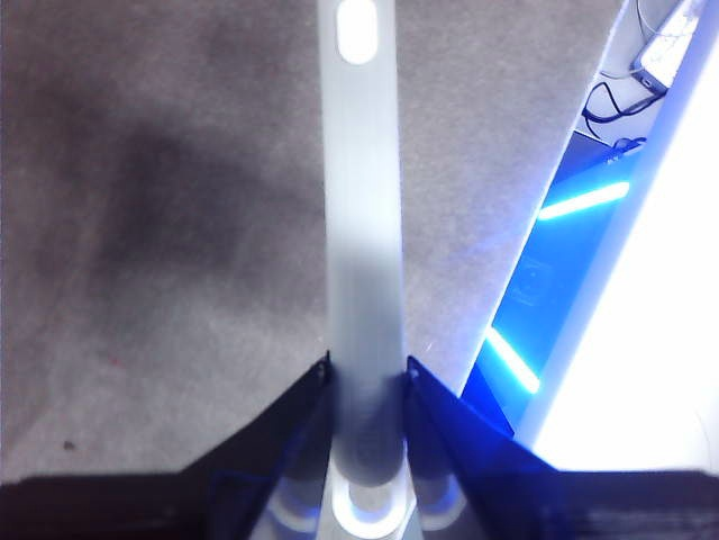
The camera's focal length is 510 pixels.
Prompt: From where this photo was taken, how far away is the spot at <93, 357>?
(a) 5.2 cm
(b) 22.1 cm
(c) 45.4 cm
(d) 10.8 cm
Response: b

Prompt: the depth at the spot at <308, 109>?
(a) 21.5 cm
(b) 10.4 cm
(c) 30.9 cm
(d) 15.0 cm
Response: a

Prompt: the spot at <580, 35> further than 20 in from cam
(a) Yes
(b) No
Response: b

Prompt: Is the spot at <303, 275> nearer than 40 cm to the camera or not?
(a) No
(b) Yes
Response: b

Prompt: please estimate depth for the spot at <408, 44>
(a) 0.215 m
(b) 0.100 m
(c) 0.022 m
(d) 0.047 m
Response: a

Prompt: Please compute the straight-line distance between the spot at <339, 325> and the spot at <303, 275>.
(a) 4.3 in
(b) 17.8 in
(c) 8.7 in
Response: a

